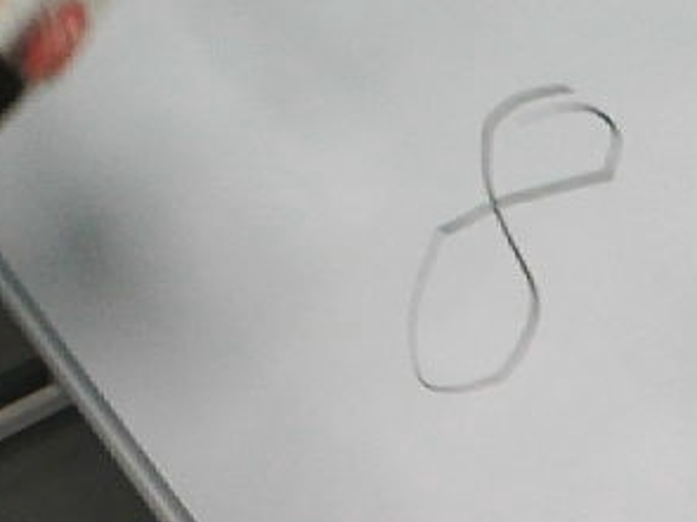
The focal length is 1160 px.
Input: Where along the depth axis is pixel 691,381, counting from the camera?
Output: around 15.6 inches
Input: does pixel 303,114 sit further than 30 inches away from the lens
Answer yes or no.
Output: no
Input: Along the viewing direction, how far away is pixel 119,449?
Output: around 23.8 inches
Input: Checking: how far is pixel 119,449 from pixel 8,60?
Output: around 12.9 inches
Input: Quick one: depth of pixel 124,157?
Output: around 23.9 inches
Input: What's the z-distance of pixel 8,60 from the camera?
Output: around 12.4 inches
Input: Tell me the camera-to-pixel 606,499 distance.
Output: around 16.4 inches
